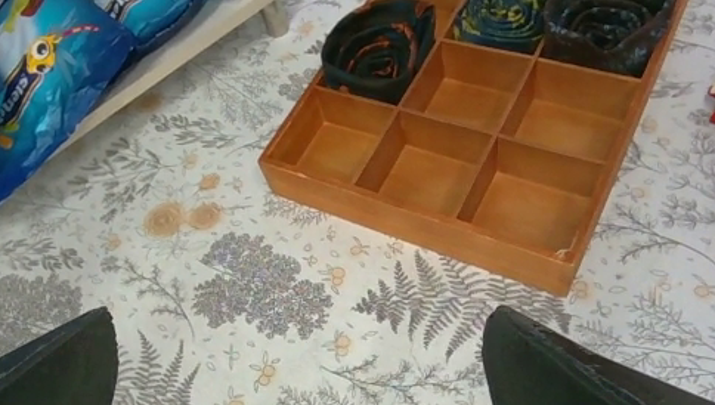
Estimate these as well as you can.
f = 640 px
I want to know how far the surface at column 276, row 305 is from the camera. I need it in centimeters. Roughly 50.8 cm
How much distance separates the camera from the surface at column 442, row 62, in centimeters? Roughly 58.3 cm
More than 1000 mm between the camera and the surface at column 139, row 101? No
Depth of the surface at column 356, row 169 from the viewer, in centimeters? Roughly 56.5 cm
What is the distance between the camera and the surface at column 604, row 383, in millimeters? Roughly 97 mm
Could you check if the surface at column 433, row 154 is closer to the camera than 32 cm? No
